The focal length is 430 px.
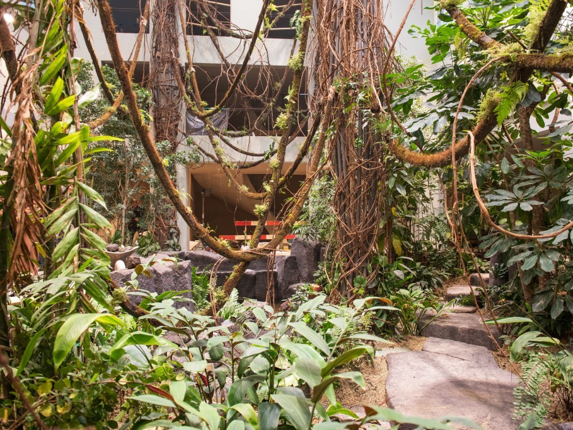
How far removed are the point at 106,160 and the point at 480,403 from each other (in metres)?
6.40

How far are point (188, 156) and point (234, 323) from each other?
5.26 metres

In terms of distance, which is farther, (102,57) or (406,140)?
(102,57)

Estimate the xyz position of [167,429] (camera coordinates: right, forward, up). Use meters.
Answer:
(-0.34, 1.24, -0.61)

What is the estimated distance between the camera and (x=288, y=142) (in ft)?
12.6

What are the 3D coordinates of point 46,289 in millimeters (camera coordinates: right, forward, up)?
(-781, 1434, -241)

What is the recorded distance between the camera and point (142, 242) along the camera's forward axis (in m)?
7.33

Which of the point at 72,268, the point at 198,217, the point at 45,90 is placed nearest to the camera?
the point at 72,268

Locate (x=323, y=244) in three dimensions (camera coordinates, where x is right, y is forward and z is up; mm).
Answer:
(425, 4920, -333)

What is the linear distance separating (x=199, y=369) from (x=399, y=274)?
2.92 m

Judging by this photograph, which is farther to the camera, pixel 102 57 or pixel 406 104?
pixel 102 57

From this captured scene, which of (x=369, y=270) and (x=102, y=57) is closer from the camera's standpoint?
(x=369, y=270)

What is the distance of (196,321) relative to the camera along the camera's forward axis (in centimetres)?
189

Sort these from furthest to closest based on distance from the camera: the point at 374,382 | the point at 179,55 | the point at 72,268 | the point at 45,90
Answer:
1. the point at 179,55
2. the point at 374,382
3. the point at 45,90
4. the point at 72,268

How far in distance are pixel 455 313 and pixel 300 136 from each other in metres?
6.37

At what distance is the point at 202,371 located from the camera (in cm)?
129

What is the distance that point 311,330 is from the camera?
1.32m

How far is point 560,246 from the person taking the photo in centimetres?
272

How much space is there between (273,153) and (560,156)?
2794 mm

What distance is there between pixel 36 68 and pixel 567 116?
22.9ft

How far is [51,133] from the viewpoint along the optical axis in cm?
134

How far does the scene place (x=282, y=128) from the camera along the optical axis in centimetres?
349

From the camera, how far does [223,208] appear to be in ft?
42.2
